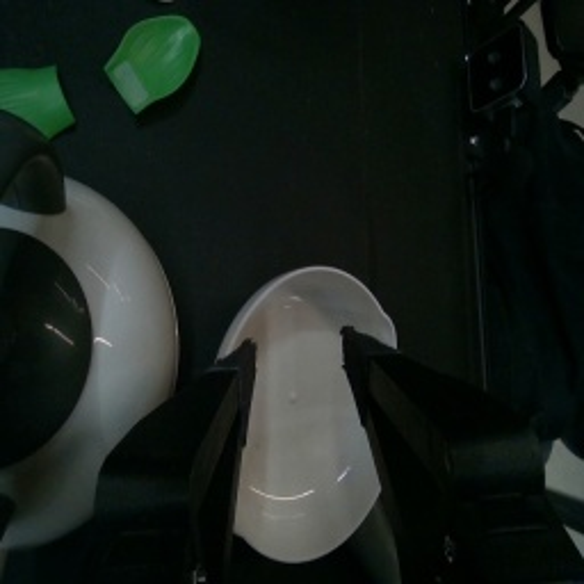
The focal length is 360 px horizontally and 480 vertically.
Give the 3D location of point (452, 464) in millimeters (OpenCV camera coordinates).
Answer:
(32, 26, 71)

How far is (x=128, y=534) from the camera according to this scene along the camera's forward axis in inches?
2.69

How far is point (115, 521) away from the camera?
0.07 metres

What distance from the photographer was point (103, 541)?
0.224ft

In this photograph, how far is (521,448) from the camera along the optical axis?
0.237 ft

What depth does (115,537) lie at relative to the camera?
0.224 feet

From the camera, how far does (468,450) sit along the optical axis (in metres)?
0.07

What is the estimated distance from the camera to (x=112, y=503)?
0.225ft

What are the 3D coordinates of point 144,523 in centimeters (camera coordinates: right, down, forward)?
(-2.9, 3.3, 6.9)

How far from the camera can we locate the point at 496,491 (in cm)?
7.2
